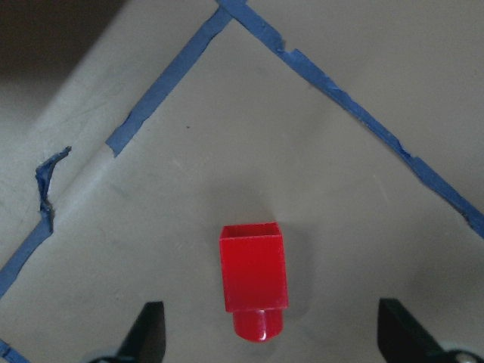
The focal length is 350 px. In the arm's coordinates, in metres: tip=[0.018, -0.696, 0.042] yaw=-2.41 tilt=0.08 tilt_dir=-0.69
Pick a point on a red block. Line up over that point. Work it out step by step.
Red block: at (252, 260)
Where the gripper would land: (269, 302)
Error right in the image ≈ -0.007 m
Error up in the image ≈ 0.021 m
Image right, in the arm's axes = (cos(yaw), sin(yaw)) = (cos(-2.41), sin(-2.41)) = (-0.744, -0.668)
Image up, in the arm's axes = (-sin(yaw), cos(yaw)) = (0.668, -0.744)
Move = error right · image right + error up · image up = -0.007 · (-0.744, -0.668) + 0.021 · (0.668, -0.744) = (0.019, -0.011) m
Goal = tip + move = (0.018, -0.696) + (0.019, -0.011) = (0.037, -0.707) m
Distance to move = √(0.019² + (-0.011)²) = 0.022 m
Lined up already (within 0.02 m)? 0.022 ≥ 0.02, so no
